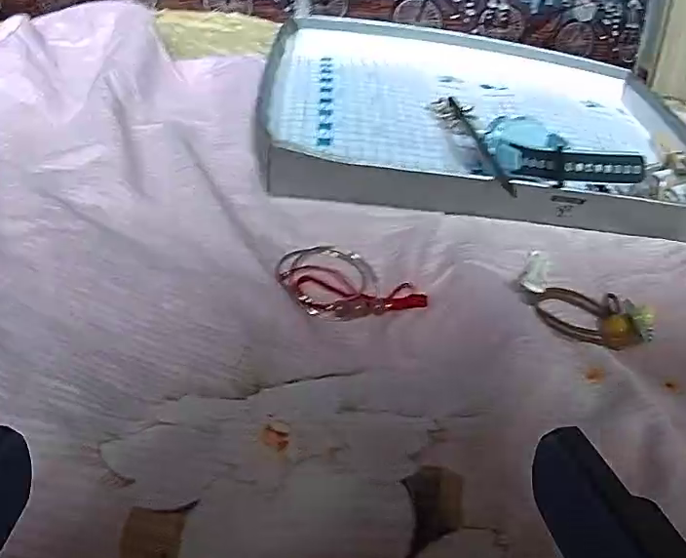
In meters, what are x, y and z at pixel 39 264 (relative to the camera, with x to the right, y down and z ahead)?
(-0.123, -0.005, 0.222)

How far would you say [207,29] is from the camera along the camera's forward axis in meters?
0.545

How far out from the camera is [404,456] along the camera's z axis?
165mm

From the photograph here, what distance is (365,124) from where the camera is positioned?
419 mm

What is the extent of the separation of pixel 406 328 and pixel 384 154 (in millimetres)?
165

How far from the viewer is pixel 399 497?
15.3cm

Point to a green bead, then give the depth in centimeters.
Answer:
[645, 318], 27.9 centimeters

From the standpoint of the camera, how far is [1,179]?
0.886 feet

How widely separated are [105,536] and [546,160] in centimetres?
29.9

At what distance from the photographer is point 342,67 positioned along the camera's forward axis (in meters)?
0.493

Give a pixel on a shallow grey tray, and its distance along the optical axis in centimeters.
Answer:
(469,197), 34.4 centimeters

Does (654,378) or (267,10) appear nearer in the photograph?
(654,378)

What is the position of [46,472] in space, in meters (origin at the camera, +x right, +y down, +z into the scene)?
(-0.072, 0.049, 0.129)

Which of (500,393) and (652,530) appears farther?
(500,393)

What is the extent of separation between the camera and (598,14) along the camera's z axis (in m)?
1.100

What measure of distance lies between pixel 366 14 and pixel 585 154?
881 millimetres

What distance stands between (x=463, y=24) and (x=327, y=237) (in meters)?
0.940

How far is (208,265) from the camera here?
26.1 cm

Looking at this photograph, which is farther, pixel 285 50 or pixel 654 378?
pixel 285 50
